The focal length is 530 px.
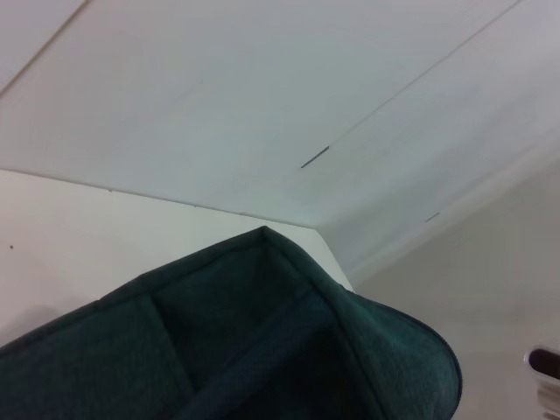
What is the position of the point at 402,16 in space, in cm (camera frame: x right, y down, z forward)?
(11.2, -17.3, 47.2)

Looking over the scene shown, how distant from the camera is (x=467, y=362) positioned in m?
1.570

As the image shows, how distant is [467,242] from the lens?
5.240 ft

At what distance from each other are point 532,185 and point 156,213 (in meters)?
1.325

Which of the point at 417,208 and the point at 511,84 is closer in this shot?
the point at 511,84

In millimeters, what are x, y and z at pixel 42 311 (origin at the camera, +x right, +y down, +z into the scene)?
(-152, 65, 352)

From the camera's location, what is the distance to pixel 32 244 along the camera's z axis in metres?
0.379

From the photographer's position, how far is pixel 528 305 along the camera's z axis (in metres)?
1.520

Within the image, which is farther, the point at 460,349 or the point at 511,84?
the point at 460,349

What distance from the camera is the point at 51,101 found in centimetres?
35.9

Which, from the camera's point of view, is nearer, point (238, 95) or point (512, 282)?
point (238, 95)

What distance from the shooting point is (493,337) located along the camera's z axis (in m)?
1.548

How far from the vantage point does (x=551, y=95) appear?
907 millimetres

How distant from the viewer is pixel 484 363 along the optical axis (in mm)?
1553

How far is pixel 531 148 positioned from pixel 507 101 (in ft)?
1.386

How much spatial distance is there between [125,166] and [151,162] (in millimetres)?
25

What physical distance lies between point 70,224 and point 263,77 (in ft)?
0.648

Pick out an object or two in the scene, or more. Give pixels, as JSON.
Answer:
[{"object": "teal fabric", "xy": [262, 350]}]
